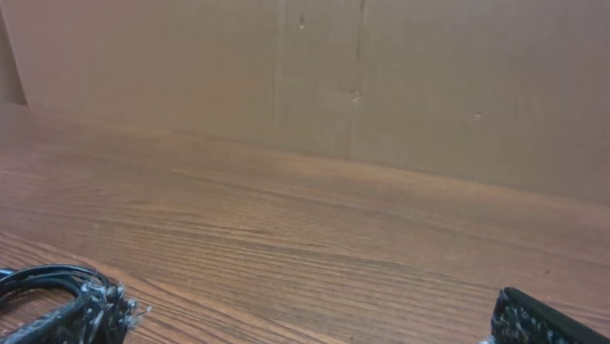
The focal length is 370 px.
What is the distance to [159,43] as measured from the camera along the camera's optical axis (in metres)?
0.71

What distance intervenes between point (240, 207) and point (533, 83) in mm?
449

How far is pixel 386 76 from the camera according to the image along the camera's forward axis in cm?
58.6

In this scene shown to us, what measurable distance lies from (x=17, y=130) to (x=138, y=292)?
0.62 metres

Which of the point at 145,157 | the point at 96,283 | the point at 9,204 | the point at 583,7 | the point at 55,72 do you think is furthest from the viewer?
the point at 55,72

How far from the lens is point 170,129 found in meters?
0.78

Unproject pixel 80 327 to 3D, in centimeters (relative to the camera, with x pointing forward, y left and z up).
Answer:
(7.6, 4.6, -3.2)

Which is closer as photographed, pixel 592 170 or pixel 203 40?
pixel 592 170

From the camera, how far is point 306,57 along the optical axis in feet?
2.04

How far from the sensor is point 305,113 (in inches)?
25.95

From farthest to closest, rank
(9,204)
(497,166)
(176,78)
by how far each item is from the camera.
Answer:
(176,78)
(497,166)
(9,204)

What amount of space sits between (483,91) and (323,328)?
42.1 cm

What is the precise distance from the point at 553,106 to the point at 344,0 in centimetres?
34.6

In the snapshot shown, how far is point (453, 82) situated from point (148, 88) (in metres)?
0.59

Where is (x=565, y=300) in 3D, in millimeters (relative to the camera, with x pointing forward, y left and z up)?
(356, -257, -127)

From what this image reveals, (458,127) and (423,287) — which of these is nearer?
(423,287)

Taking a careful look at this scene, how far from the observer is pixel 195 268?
39.0cm

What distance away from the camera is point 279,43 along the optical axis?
630mm

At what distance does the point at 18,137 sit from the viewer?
727 millimetres

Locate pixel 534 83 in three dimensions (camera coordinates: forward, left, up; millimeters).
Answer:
(514, -328, 126)

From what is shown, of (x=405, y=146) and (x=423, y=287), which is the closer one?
(x=423, y=287)

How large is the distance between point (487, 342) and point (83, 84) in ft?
2.92

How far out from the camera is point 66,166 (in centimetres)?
60.8
